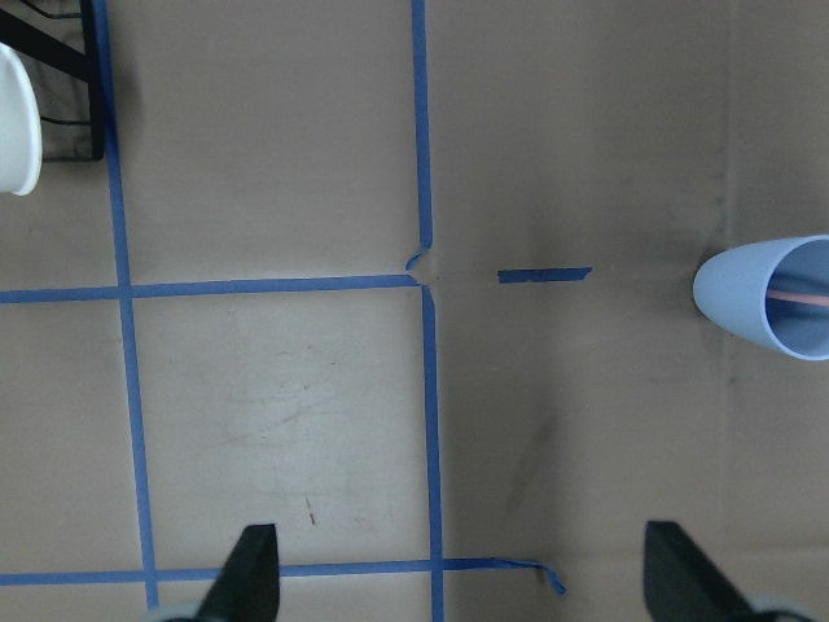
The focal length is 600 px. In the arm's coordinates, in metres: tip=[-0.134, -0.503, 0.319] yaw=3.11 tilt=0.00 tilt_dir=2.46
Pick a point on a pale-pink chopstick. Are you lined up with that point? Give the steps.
Pale-pink chopstick: pixel (805, 298)
Going straight down, the gripper lands at: (432, 341)
Offset right in the picture ~ 0.266 m
Offset up in the picture ~ 0.037 m
Picture right, in the arm's axes = (cos(yaw), sin(yaw)) = (cos(3.11), sin(3.11)) = (-1.000, 0.032)
Picture up, in the arm's axes = (-sin(yaw), cos(yaw)) = (-0.032, -1.000)
Move = offset right * picture right + offset up * picture up = 0.266 * (-1.000, 0.032) + 0.037 * (-0.032, -1.000) = (-0.267, -0.028) m
New position = tip + move = (-0.134, -0.503) + (-0.267, -0.028) = (-0.401, -0.531) m
Length of the move = sqrt((-0.267)**2 + (-0.028)**2) = 0.268 m
Lined up (within 0.02 m)? 0.268 >= 0.02, so no
